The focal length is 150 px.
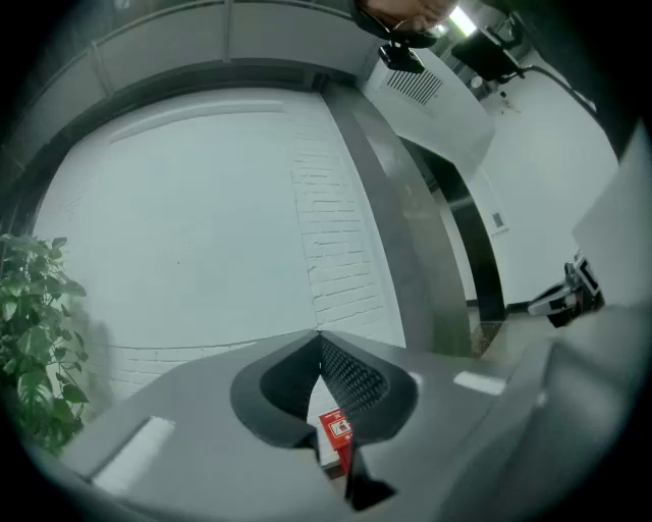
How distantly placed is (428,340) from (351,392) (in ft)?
2.477

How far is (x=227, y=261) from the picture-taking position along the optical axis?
1.828 feet

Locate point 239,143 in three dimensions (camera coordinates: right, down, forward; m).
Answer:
(-0.542, -0.740, 0.752)

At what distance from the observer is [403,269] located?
0.730 meters

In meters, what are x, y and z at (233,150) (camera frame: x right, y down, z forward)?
(-0.553, -0.662, 0.722)

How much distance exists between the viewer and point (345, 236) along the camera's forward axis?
0.801 m

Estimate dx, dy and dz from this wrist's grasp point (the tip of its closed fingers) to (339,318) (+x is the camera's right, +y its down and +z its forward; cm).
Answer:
(5.2, 20.2, 53.9)

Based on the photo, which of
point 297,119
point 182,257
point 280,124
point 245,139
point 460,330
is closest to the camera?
point 182,257

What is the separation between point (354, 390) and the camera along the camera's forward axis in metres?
0.071

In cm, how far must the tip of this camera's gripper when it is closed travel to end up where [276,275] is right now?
54.5

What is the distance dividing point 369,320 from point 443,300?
37.5 cm

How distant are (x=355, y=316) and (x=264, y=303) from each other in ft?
1.316

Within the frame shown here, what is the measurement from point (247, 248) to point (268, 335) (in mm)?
363

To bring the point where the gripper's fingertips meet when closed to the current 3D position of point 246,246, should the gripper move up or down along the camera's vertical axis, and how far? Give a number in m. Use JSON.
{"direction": "up", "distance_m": 0.114}

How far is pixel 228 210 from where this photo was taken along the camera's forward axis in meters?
0.617

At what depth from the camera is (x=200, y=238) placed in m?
0.537

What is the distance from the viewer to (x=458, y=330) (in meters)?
0.601

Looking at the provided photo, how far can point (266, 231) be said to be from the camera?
2.144 ft

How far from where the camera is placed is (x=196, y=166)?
61.1 cm

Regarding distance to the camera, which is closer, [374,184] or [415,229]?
[415,229]

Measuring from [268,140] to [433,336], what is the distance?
146.3cm

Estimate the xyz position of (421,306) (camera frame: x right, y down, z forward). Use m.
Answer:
(0.445, 0.214, 0.637)

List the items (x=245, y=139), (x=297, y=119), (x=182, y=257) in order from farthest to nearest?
(x=297, y=119) > (x=245, y=139) > (x=182, y=257)

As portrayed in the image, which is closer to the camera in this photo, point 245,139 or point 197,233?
point 197,233

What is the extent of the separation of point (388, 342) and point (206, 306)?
83.3 cm

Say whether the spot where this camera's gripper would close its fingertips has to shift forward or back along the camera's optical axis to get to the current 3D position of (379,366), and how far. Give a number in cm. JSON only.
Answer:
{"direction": "back", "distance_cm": 4.8}

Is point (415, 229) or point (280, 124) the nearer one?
point (415, 229)
